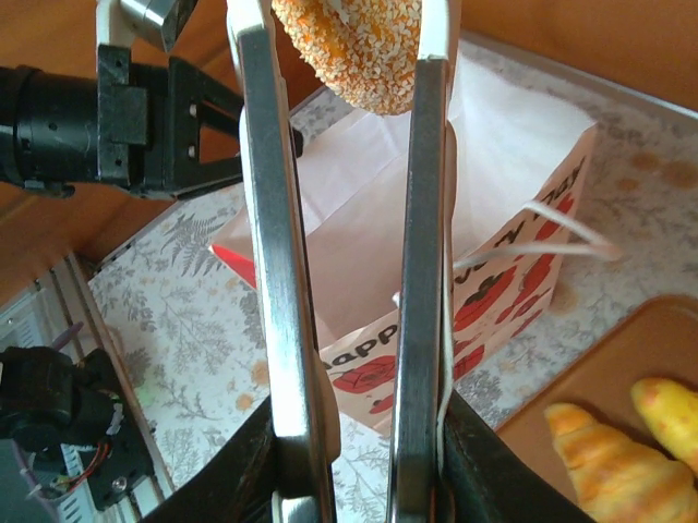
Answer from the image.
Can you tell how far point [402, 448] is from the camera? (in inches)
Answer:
Maybe 2.9 in.
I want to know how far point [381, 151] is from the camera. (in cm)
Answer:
28.5 cm, roughly.
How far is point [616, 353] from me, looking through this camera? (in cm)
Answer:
Its depth is about 39.0 cm.
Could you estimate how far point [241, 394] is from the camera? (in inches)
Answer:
The depth is 19.3 in.
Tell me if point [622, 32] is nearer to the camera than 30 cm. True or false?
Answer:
False.
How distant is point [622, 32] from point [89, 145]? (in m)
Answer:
Estimated: 0.607 m.
